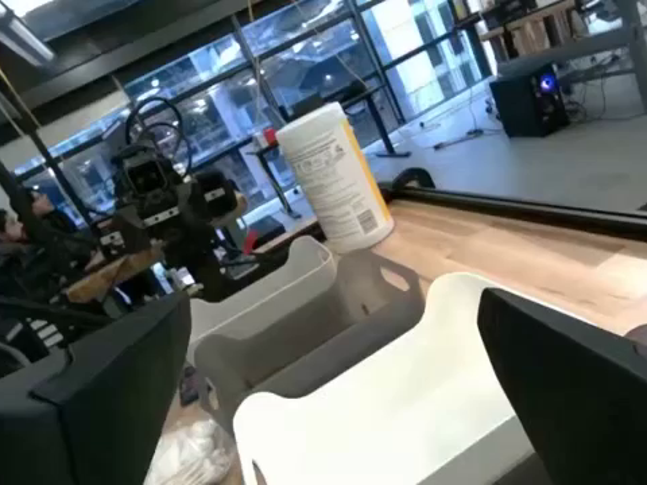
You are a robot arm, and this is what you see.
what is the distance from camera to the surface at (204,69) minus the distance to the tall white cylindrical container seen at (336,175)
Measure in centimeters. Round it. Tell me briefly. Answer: It's 296 cm farther away.
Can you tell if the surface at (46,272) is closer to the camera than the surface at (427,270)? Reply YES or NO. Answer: NO.
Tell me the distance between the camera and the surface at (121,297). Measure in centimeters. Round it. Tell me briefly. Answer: 182 cm from the camera.
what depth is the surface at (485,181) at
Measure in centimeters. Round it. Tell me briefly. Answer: Depth: 295 cm.
